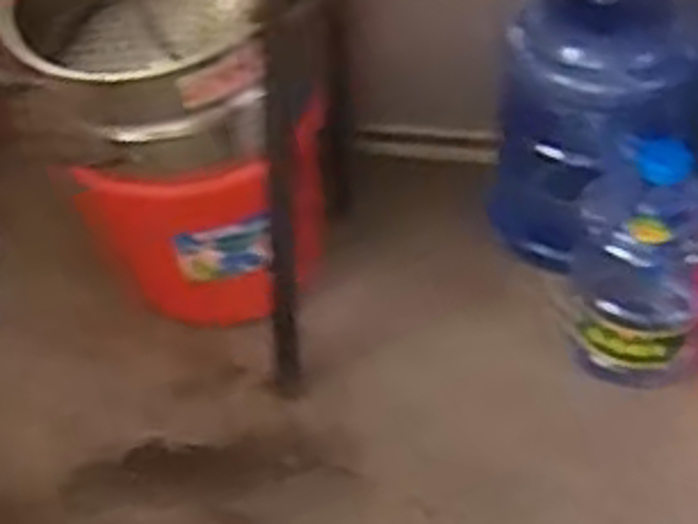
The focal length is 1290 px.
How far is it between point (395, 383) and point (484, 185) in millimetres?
304

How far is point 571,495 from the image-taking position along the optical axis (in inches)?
62.68

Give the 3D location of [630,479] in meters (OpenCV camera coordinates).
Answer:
(0.345, 0.267, 1.569)

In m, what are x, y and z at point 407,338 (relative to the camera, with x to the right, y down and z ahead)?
(0.082, 0.108, 1.809)

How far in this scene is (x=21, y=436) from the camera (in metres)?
1.645

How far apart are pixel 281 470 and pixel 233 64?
1.635 ft

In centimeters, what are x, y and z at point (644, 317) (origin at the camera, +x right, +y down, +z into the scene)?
(38.7, 7.3, 168.0)

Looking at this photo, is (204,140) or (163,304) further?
(163,304)

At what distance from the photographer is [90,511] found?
157.3 cm

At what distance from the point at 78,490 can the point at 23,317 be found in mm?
306

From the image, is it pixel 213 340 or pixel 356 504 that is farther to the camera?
pixel 213 340

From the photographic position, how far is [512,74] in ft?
5.435

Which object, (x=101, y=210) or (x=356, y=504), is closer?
(x=356, y=504)

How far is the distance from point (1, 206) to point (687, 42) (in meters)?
1.034

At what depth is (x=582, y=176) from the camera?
1.700m

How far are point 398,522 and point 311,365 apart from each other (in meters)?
0.384

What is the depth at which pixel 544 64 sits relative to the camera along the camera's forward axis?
1.624 metres

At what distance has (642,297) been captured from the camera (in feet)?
5.522

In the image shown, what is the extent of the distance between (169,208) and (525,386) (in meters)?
0.544

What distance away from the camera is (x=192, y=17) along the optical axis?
1.570 meters

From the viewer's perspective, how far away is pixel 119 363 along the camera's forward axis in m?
1.703
